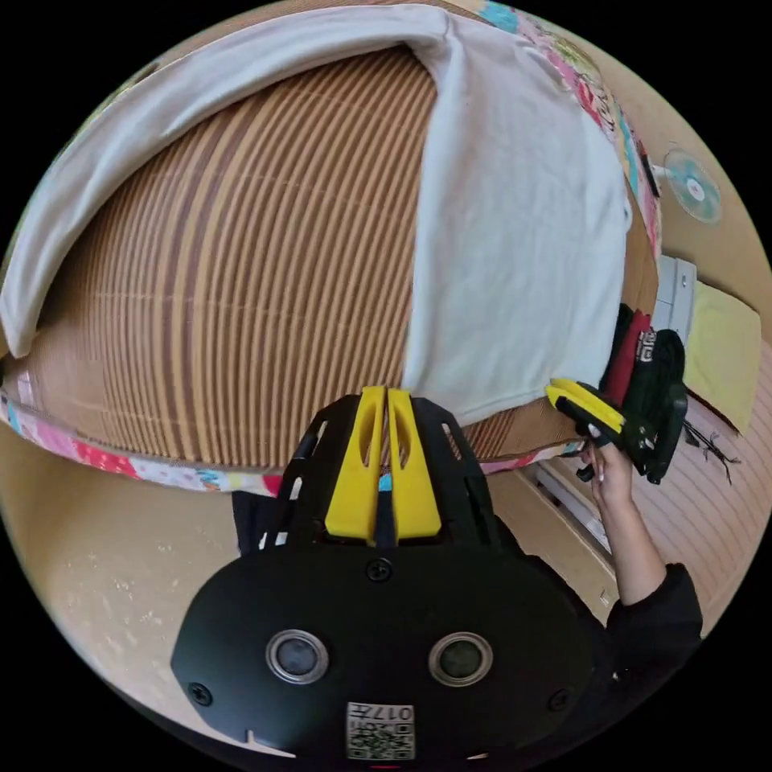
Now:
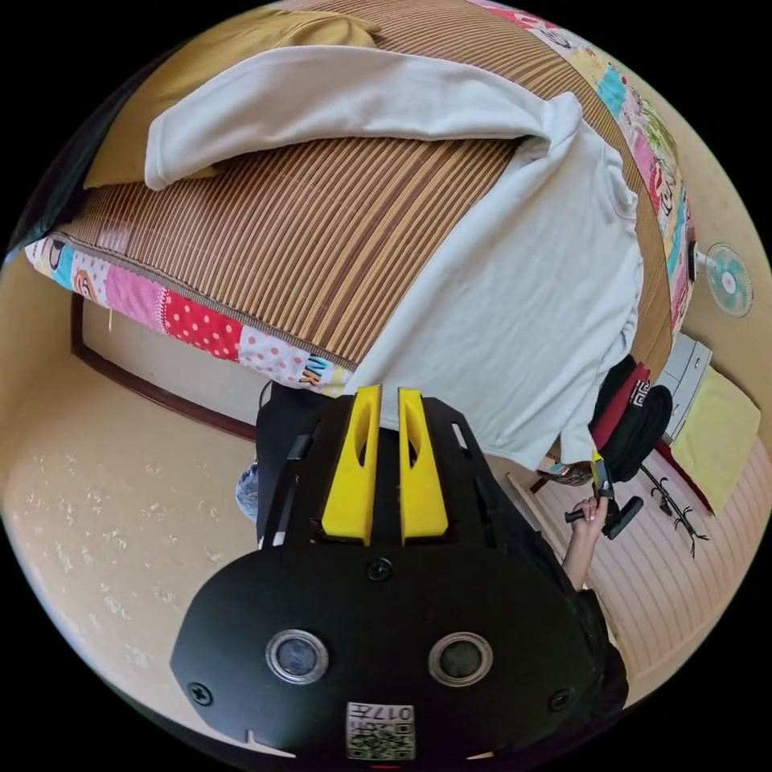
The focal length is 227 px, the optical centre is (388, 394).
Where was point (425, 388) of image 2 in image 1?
hidden
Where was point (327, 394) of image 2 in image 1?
hidden
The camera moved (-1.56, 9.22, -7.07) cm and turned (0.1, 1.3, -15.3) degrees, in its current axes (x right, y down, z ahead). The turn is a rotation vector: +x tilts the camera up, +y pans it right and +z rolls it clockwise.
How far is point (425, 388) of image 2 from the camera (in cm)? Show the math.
In image 1: hidden, so can't triangulate
Depth by eye ≈ 45.8 cm
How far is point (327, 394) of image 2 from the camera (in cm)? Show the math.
In image 1: hidden, so can't triangulate
Depth by eye ≈ 45.4 cm
